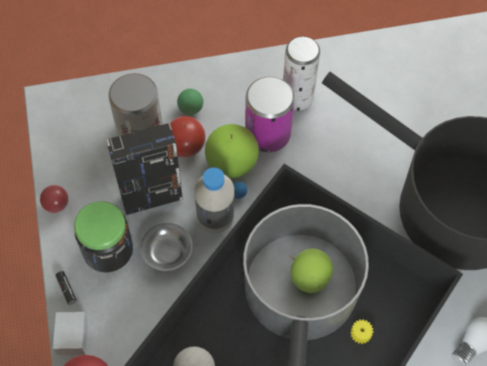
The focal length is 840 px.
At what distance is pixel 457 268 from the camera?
49.15 inches

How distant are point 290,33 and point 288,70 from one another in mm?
1114

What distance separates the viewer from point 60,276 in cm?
122.4

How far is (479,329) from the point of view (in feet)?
3.808

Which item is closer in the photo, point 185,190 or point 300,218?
point 300,218

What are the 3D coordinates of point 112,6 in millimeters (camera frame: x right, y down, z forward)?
(-376, -505, 2415)

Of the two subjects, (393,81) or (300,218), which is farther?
(393,81)

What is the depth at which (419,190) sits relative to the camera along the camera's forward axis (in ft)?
4.284

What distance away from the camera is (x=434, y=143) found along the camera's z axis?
4.182 ft

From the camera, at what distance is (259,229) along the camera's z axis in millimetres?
1184

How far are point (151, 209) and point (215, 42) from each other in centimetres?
115.5

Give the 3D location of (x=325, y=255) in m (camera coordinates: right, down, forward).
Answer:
(0.116, 0.102, 1.194)

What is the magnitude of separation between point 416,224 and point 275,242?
0.687 ft

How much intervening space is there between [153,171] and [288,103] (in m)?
0.227

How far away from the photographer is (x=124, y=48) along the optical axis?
2347 millimetres

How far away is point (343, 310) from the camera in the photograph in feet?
3.673

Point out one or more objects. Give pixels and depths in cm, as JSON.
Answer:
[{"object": "block", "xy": [70, 333], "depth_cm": 116.7}, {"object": "bulb", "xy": [472, 341], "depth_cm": 115.9}]

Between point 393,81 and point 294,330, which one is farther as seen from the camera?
point 393,81
